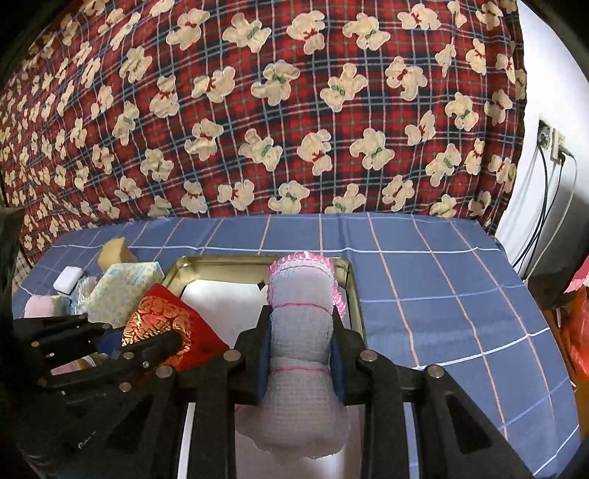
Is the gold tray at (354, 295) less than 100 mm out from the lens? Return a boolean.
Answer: False
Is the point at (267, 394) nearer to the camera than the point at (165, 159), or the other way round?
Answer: The point at (267, 394), it seems.
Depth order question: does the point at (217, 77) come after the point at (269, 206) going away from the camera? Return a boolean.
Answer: False
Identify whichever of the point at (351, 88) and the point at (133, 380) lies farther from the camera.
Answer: The point at (351, 88) is farther.
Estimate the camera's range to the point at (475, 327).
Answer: I'd say 198 mm.
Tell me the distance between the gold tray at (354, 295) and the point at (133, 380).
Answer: Approximately 178 mm.
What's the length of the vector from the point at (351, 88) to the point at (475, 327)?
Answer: ~375 mm
